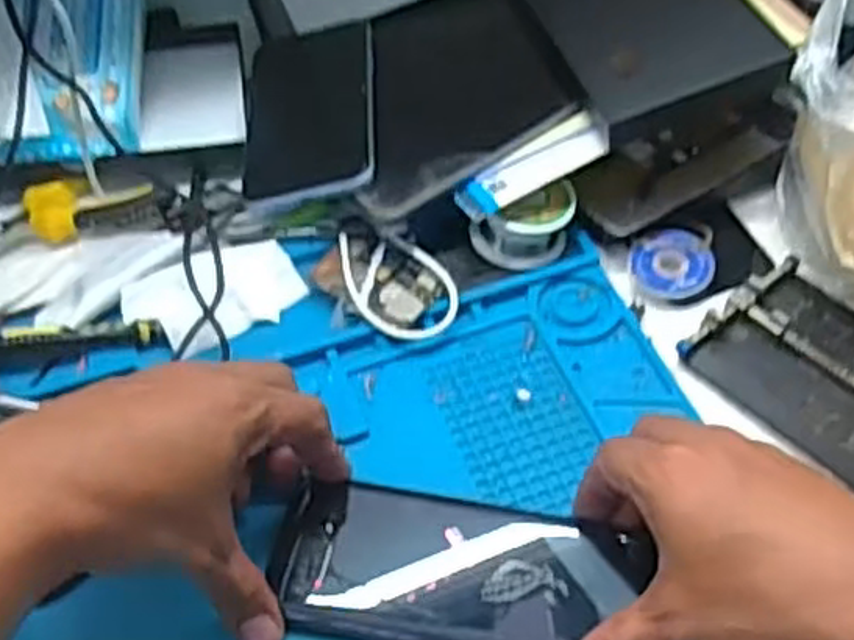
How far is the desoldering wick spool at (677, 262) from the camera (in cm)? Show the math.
Opposite edges: (627, 266), (716, 266)
Actual size ≈ 4.8 cm
Apparent size = 716 - 627 = 89 px
Focal length ≈ 1010 px
Depth = focal length × actual size / apparent size = 1010 × 4.8 / 89 = 54.5 cm
